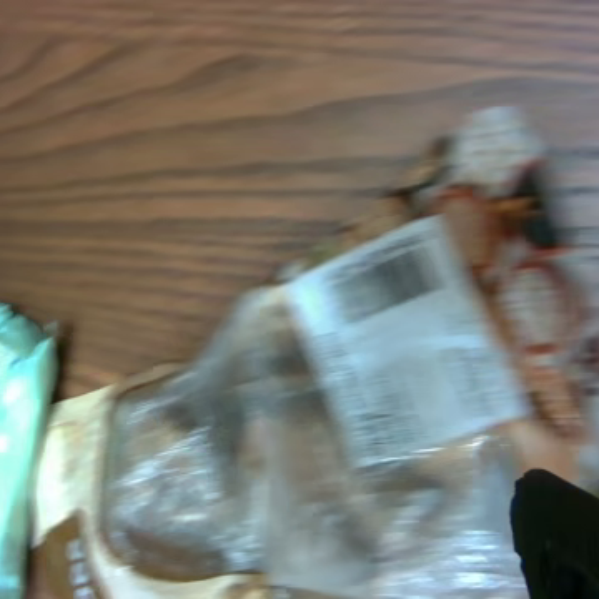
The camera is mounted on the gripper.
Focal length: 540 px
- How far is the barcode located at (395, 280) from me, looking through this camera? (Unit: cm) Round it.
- 13 centimetres
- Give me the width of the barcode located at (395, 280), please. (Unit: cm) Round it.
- 1 centimetre
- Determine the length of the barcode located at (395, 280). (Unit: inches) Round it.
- 1 inch
